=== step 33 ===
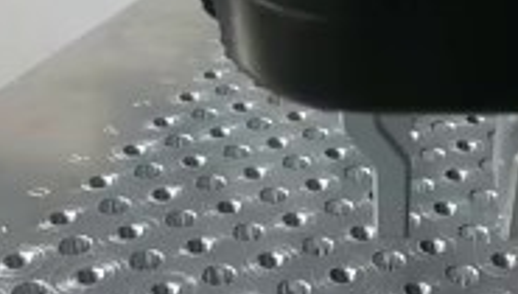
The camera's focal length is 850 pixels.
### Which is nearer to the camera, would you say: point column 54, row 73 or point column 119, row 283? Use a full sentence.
When point column 54, row 73 and point column 119, row 283 are compared by distance to the camera, the closer is point column 119, row 283.

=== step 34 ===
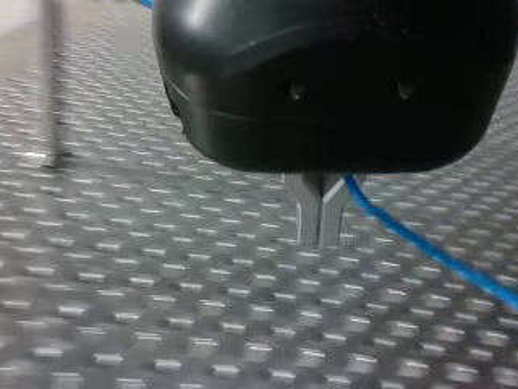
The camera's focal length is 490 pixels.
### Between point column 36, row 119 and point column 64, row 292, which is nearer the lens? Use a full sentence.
Between point column 64, row 292 and point column 36, row 119, the one that comes first in depth is point column 64, row 292.

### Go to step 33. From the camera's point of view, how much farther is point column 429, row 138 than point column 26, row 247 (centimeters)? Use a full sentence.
Seen from the camera, point column 429, row 138 lies further off than point column 26, row 247 by about 4.8 cm.

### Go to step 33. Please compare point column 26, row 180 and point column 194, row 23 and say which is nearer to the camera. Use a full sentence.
Comparing point column 26, row 180 and point column 194, row 23, the smaller distance from the camera belongs to point column 26, row 180.

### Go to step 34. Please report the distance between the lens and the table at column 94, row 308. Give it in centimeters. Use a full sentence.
The distance from the camera to the table at column 94, row 308 is 18.9 cm.

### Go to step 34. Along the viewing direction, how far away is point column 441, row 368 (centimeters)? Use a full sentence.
As far as I can tell, point column 441, row 368 is 18.3 cm from the camera.

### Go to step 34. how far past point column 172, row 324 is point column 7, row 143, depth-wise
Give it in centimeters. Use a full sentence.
From the camera, point column 7, row 143 is more distant than point column 172, row 324 by 10.4 cm.

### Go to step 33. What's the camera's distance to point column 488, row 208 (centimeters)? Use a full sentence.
Point column 488, row 208 sits 24.5 cm from the camera.

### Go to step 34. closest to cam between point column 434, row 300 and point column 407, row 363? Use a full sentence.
Of point column 434, row 300 and point column 407, row 363, the one in front from the camera's view is point column 407, row 363.

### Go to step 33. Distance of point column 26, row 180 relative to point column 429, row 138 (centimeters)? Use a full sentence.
In the real scene, point column 429, row 138 and point column 26, row 180 are separated by 12.7 cm, point to point.

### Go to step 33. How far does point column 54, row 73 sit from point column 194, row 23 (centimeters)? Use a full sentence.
Measured point to point, point column 194, row 23 and point column 54, row 73 are 6.8 cm apart.

